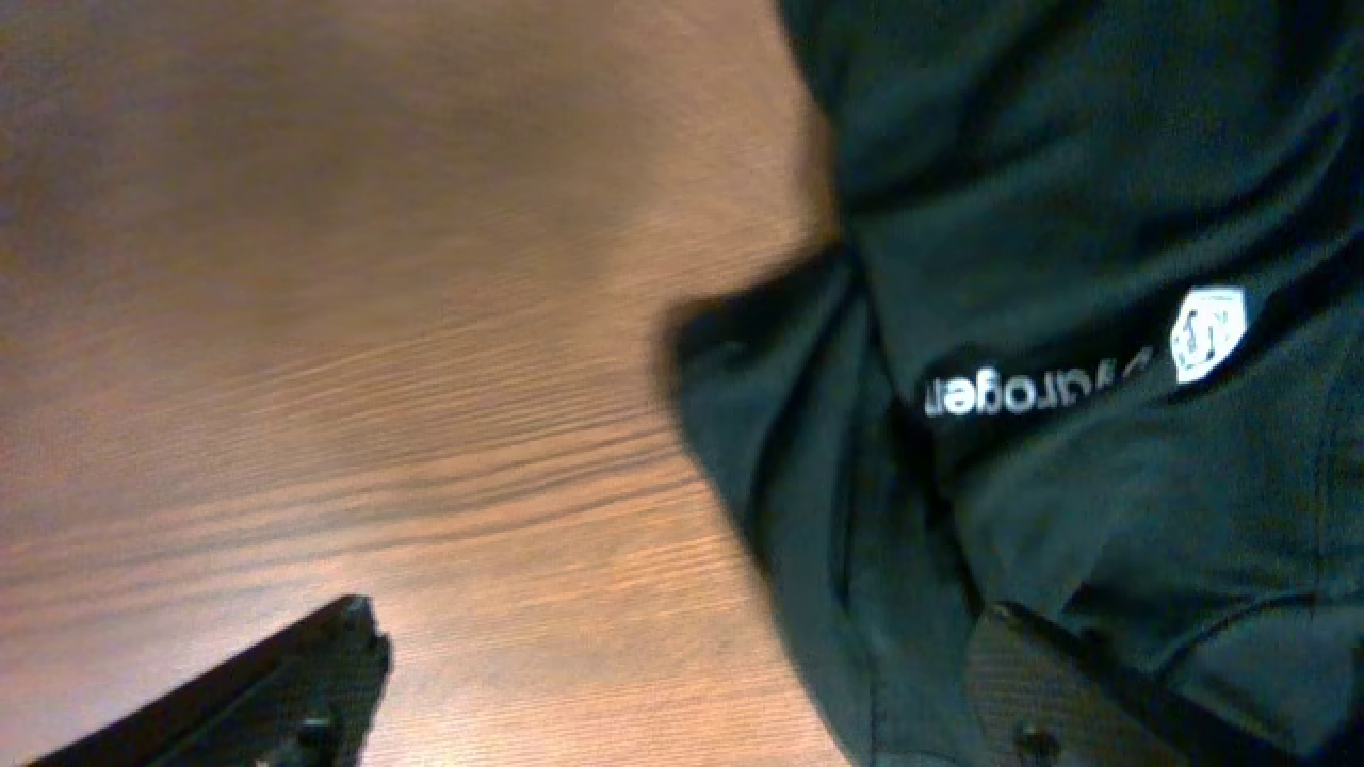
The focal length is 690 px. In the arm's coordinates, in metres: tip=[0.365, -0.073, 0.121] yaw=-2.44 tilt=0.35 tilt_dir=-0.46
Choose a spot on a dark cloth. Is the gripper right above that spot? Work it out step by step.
Dark cloth: at (964, 448)
Where the gripper would land: (732, 455)
Offset right in the image ≈ 0.065 m
Offset up in the image ≈ 0.005 m
Image right, in the arm's axes = (cos(yaw), sin(yaw)) = (cos(-2.44), sin(-2.44)) = (-0.764, -0.645)
Image up, in the arm's axes = (-sin(yaw), cos(yaw)) = (0.645, -0.764)
Move = offset right * image right + offset up * image up = 0.065 * (-0.764, -0.645) + 0.005 * (0.645, -0.764) = (-0.046, -0.046) m
New position = tip + move = (0.365, -0.073) + (-0.046, -0.046) = (0.319, -0.119) m
Length of the move = sqrt((-0.046)^2 + (-0.046)^2) = 0.065 m
Lined up (within 0.02 m)? 0.065 >= 0.02, so no
